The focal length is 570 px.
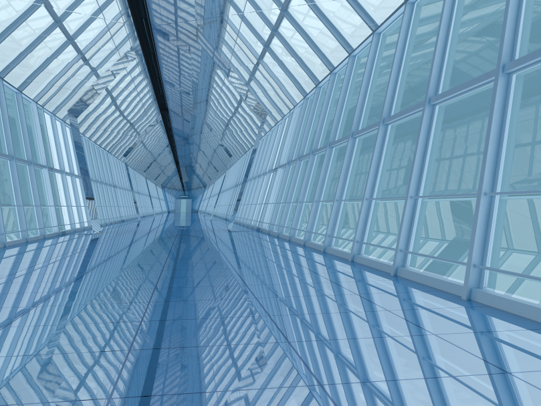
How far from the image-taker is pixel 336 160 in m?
26.9

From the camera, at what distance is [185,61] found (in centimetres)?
1131

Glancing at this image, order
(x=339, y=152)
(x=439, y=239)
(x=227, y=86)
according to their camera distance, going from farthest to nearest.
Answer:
(x=439, y=239) > (x=339, y=152) > (x=227, y=86)

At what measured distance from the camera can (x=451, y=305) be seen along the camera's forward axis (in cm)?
549

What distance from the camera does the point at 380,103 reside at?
2946 centimetres

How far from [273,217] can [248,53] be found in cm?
871

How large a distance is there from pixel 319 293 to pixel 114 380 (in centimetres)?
318

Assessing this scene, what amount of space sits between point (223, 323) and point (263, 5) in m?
5.42

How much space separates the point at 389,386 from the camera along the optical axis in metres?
3.19

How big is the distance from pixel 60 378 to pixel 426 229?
27.0 m

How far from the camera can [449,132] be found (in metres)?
31.9

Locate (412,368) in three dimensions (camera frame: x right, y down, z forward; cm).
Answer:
(78, 85, 351)

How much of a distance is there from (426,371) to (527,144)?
120 ft

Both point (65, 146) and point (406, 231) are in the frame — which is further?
point (65, 146)

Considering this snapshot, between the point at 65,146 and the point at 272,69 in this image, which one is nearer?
the point at 272,69

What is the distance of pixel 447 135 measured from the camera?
104 ft

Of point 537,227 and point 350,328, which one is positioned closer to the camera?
point 350,328

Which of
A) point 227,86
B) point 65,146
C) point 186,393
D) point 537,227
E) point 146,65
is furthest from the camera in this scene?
point 537,227

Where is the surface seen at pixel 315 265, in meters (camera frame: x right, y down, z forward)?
(0.69, 0.87, 9.21)

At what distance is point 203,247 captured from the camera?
13.6 metres

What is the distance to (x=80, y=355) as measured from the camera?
3946 mm

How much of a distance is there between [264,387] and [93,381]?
90 centimetres

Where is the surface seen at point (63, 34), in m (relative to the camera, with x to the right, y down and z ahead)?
(-3.78, -2.94, 9.99)
